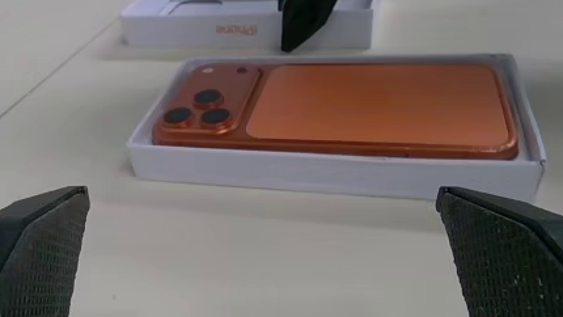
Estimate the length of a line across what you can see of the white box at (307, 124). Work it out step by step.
Actual size ≈ 17.3 cm
Endpoints: (139, 122), (537, 127)
Size in pixels = √((537 − 139)² + (127 − 122)²) = 398 px
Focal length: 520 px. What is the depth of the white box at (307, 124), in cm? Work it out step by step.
Depth = focal length × actual size ÷ size in pixels = 520 × 17.3 ÷ 398 = 22.6 cm
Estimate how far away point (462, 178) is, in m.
0.20
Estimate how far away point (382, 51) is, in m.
0.31
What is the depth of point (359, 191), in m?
0.21
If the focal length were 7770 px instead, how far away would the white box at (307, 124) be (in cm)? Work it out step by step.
Depth = focal length × actual size ÷ size in pixels = 7770 × 17.3 ÷ 398 = 337.7 cm
